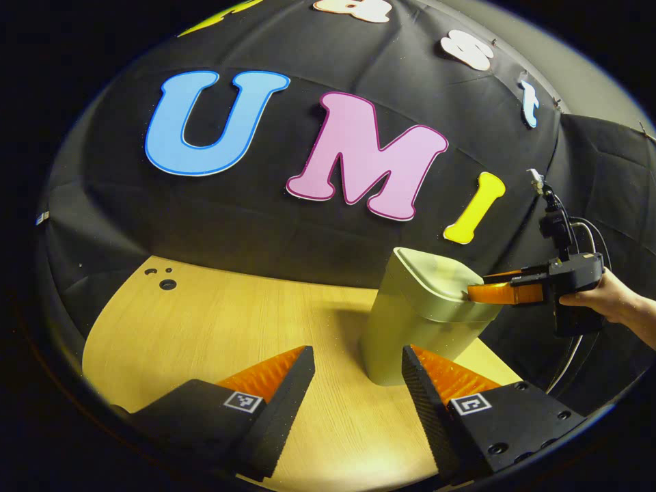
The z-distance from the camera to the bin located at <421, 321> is 10.1 inches.
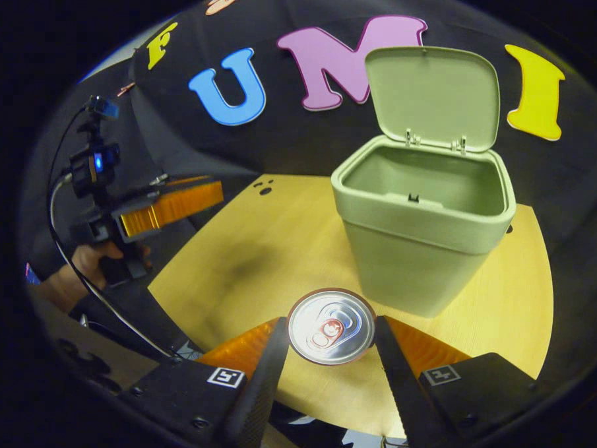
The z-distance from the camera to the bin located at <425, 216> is 6.0 inches.
